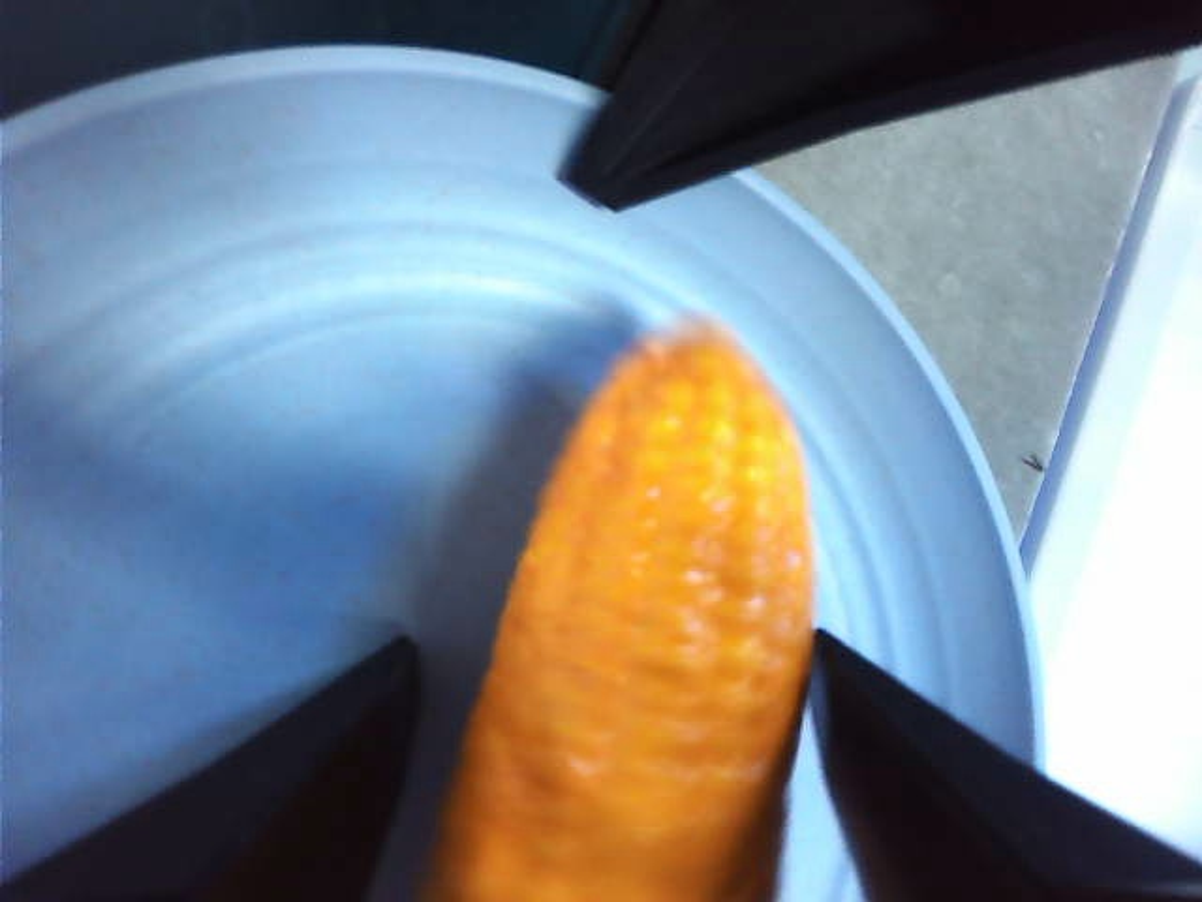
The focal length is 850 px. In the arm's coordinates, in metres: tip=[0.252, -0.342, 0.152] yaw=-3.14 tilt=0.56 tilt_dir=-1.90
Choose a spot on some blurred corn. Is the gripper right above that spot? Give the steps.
Blurred corn: at (648, 622)
Going straight down, the gripper lands at: (621, 657)
Gap right in the image ≈ 0.000 m
Gap up in the image ≈ 0.006 m
Image right, in the arm's axes = (cos(yaw), sin(yaw)) = (cos(-3.14), sin(-3.14)) = (-1.000, -0.002)
Image up, in the arm's axes = (-sin(yaw), cos(yaw)) = (0.002, -1.000)
Move = gap right × image right + gap up × image up = 0.000 × (-1.000, -0.002) + 0.006 × (0.002, -1.000) = (0.000, -0.006) m
Target = tip + move = (0.252, -0.342) + (0.000, -0.006) = (0.252, -0.348) m
Length of the move = √(0.000² + (-0.006)²) = 0.006 m
Lined up (within 0.02 m)? 0.006 < 0.02, so yes
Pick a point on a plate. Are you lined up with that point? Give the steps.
Plate: at (228, 376)
Going straight down, the gripper lands at: (621, 657)
Gap right in the image ≈ -0.057 m
Gap up in the image ≈ 0.041 m
Image right, in the arm's axes = (cos(yaw), sin(yaw)) = (cos(-3.14), sin(-3.14)) = (-1.000, -0.002)
Image up, in the arm's axes = (-sin(yaw), cos(yaw)) = (0.002, -1.000)
Move = gap right × image right + gap up × image up = -0.057 × (-1.000, -0.002) + 0.041 × (0.002, -1.000) = (0.057, -0.041) m
Target = tip + move = (0.252, -0.342) + (0.057, -0.041) = (0.309, -0.383) m
Length of the move = √(0.057² + (-0.041)²) = 0.070 m
Lined up (within 0.02 m)? 0.070 ≥ 0.02, so no
